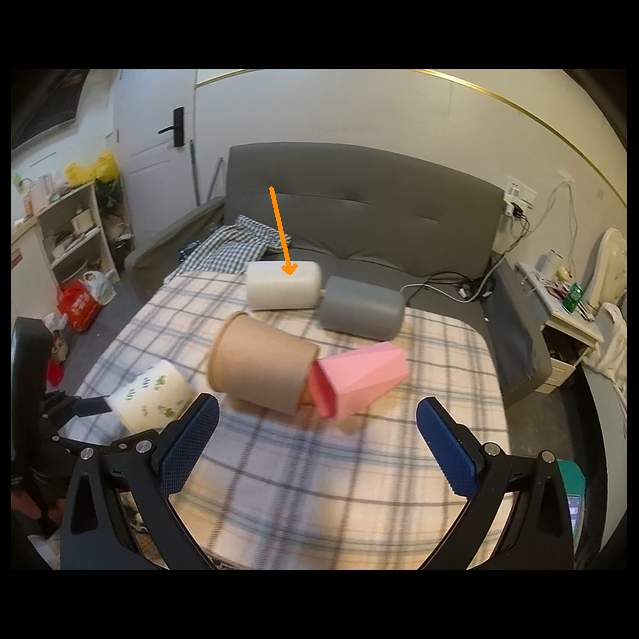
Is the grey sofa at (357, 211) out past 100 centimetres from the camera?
no
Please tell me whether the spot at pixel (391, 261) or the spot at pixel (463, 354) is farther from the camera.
the spot at pixel (391, 261)
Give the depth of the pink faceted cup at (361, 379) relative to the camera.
21 centimetres
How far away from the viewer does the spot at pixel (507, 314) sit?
59 centimetres
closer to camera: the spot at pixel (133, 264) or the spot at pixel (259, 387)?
the spot at pixel (259, 387)
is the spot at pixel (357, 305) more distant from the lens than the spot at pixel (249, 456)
yes
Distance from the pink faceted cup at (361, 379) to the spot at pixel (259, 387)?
9 centimetres
